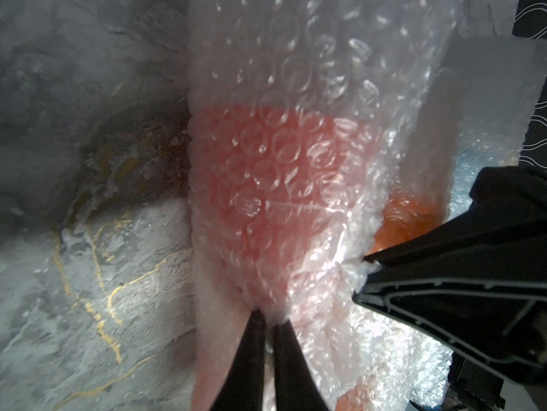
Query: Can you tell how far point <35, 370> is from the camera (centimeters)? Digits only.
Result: 10.8
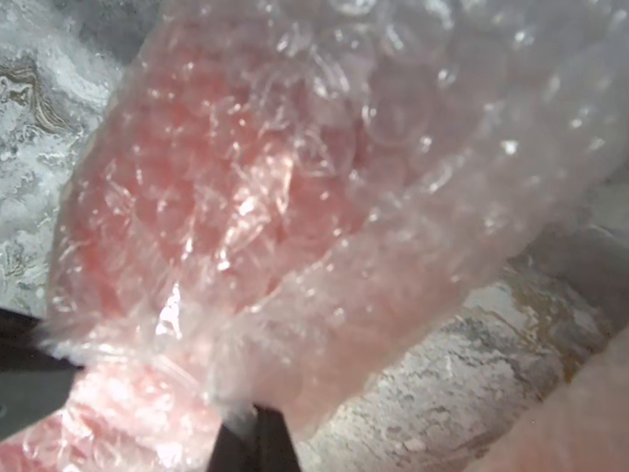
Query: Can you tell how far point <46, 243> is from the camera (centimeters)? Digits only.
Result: 20.4
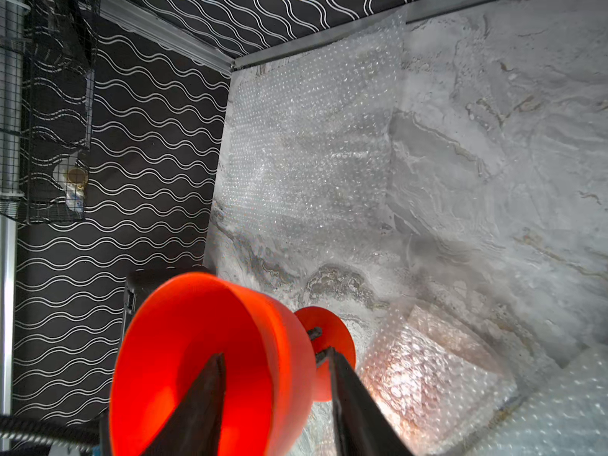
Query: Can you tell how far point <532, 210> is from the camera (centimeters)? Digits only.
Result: 25.4
